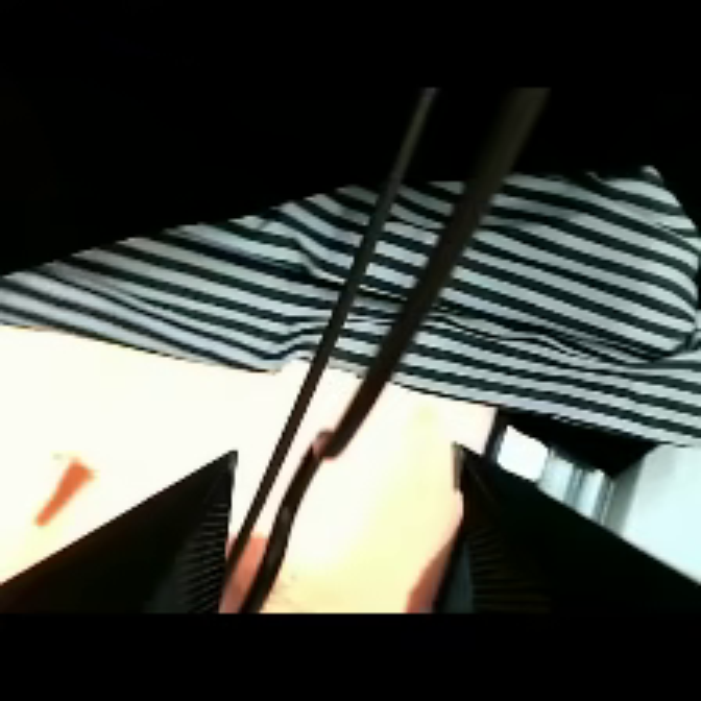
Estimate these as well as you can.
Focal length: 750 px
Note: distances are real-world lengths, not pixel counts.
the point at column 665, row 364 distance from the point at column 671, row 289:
3 cm
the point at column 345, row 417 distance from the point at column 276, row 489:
4 cm
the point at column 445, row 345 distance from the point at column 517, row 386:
3 cm
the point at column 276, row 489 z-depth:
28 cm
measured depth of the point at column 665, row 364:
27 cm
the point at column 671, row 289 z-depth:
26 cm
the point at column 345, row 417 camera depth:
29 cm
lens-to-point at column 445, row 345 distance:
26 cm
